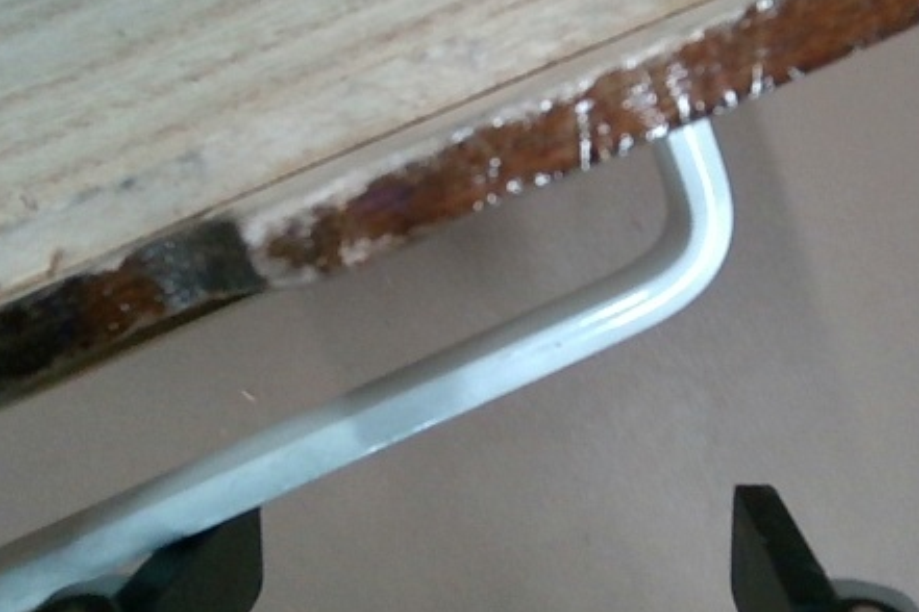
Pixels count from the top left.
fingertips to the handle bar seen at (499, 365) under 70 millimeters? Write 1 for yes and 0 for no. 1
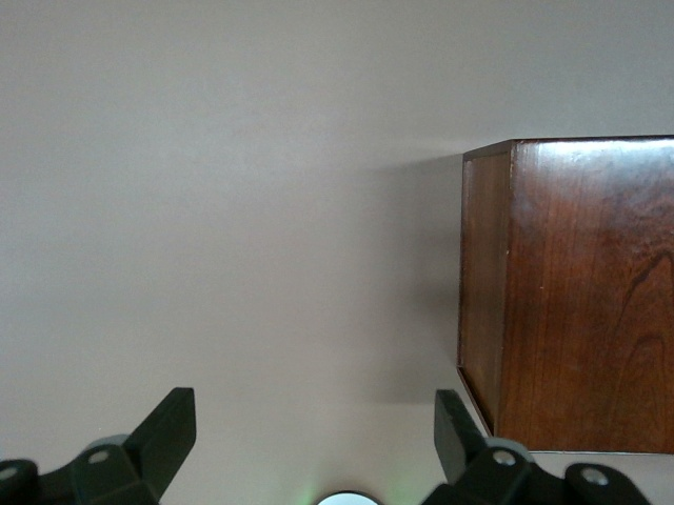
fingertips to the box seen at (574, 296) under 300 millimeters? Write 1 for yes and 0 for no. 0
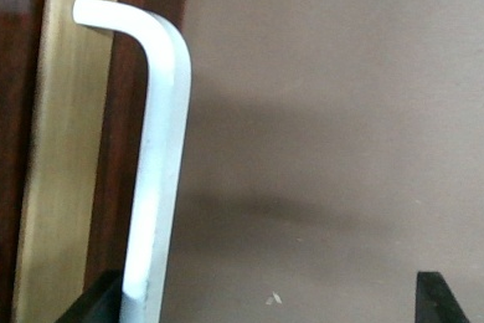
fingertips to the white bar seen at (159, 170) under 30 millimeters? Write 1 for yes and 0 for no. 0
